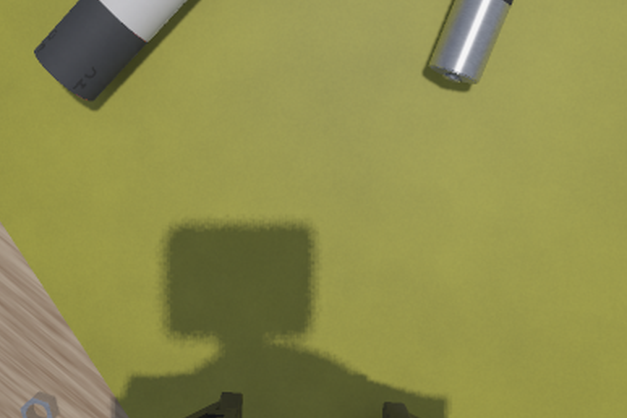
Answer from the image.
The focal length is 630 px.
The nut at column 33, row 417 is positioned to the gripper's left.
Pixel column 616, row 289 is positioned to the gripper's right.
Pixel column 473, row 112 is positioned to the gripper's right.
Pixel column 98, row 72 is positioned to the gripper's left.
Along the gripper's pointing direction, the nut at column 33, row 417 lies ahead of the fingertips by 5.4 centimetres.
